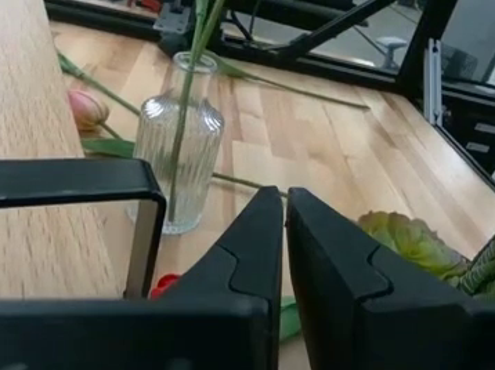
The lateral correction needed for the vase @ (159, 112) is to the left.
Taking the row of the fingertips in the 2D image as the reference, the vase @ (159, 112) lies above it.
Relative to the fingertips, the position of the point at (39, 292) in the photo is lower.
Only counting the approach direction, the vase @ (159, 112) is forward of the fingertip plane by 22.1 centimeters.
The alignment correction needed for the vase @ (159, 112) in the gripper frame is 7.4 centimeters to the left and 4.7 centimeters down.
